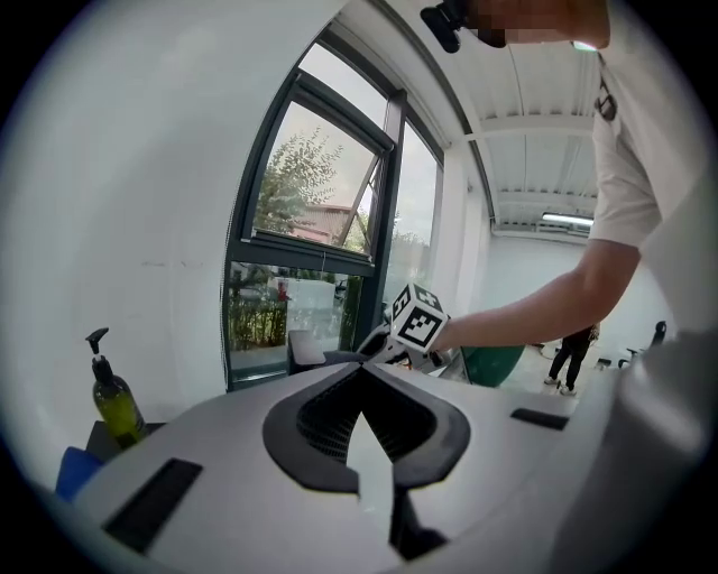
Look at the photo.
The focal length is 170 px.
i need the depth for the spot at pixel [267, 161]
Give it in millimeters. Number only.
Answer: 490
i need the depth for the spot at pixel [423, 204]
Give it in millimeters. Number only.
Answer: 1587
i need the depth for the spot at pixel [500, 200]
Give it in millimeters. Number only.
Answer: 2354
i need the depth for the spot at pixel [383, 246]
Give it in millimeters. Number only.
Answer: 962
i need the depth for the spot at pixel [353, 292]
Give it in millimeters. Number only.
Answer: 1097
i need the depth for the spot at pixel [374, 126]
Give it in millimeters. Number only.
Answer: 777
